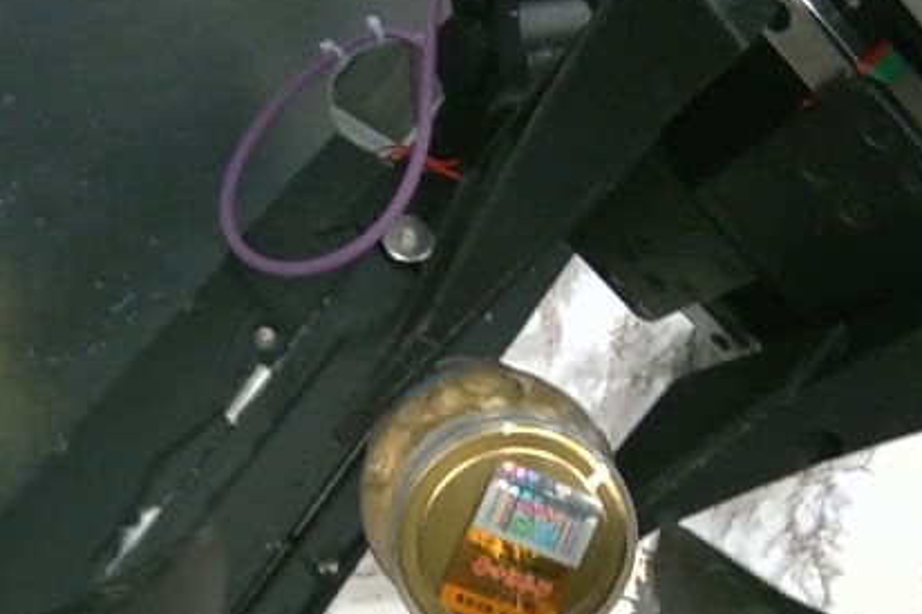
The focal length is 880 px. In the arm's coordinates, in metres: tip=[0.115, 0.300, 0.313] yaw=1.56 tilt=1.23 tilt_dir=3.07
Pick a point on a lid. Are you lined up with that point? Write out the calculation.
Lid: at (515, 521)
Spot straight below the gripper: (433, 553)
Offset right in the image ≈ 0.011 m
Offset up in the image ≈ 0.001 m
Image right, in the arm's axes = (cos(yaw), sin(yaw)) = (cos(1.56), sin(1.56)) = (0.011, 1.000)
Image up, in the arm's axes = (-sin(yaw), cos(yaw)) = (-1.000, 0.011)
Move = offset right × image right + offset up × image up = 0.011 × (0.011, 1.000) + 0.001 × (-1.000, 0.011) = (-0.001, 0.011) m
Goal = tip + move = (0.115, 0.300) + (-0.001, 0.011) = (0.114, 0.311) m
Distance to move = √((-0.001)² + 0.011²) = 0.011 m
Lined up (within 0.02 m)? 0.011 < 0.02, so yes
